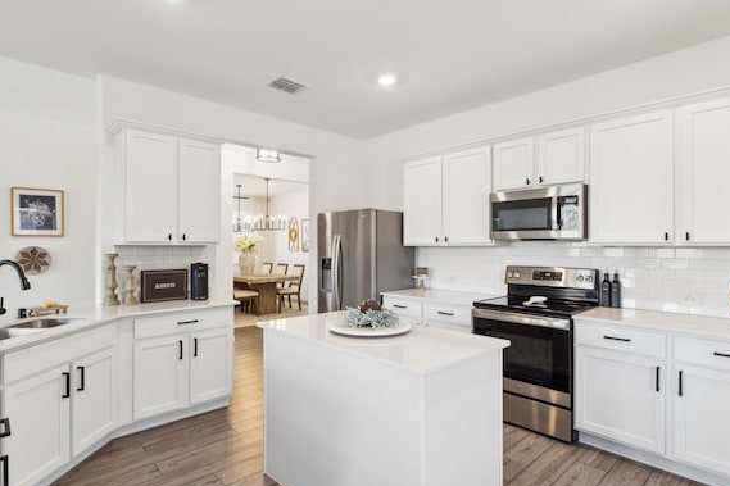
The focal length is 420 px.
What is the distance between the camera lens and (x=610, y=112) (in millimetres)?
2958

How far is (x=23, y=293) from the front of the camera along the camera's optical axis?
14.9 ft

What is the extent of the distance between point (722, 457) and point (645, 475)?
0.42 m

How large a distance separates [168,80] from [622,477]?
4269mm

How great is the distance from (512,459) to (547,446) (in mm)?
353

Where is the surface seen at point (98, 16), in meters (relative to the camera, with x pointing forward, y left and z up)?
(2.50, 1.58, 1.35)

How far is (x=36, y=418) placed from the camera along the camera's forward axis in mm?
2289

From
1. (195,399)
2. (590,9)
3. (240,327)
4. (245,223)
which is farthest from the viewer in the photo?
(245,223)

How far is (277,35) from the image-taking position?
272 centimetres

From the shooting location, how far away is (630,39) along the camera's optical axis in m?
2.72

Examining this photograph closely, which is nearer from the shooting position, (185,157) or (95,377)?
(95,377)

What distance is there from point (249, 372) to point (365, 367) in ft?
10.2

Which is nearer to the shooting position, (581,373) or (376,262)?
(581,373)

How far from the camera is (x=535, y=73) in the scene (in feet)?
10.8

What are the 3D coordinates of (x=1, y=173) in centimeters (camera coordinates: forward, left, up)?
(438, 377, 72)

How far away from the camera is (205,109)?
392cm

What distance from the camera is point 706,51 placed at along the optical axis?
9.22ft

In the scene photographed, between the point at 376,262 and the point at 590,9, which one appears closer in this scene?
the point at 590,9

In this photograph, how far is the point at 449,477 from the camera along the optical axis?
5.80ft

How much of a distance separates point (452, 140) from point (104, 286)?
11.4 ft

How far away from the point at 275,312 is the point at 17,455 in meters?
6.22

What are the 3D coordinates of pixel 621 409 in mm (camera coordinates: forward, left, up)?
(2669, -1641, -1067)

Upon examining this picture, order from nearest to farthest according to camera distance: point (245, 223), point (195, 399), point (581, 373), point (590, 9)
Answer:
1. point (590, 9)
2. point (581, 373)
3. point (195, 399)
4. point (245, 223)
